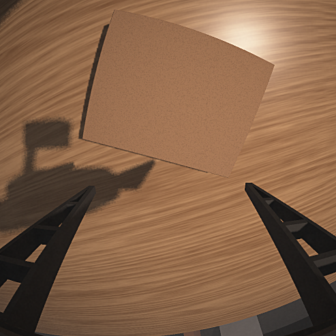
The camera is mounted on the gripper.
camera-to-box at x=174, y=93 distance (inches) = 8.2
the spot at x=25, y=124 distance from viewpoint (inches) = 10.0
shallower of the spot at x=145, y=305 and the spot at x=174, y=273 = spot at x=174, y=273
the spot at x=298, y=84 range from camera (inches) = 9.5
the spot at x=232, y=156 distance to camera (inches) = 9.4
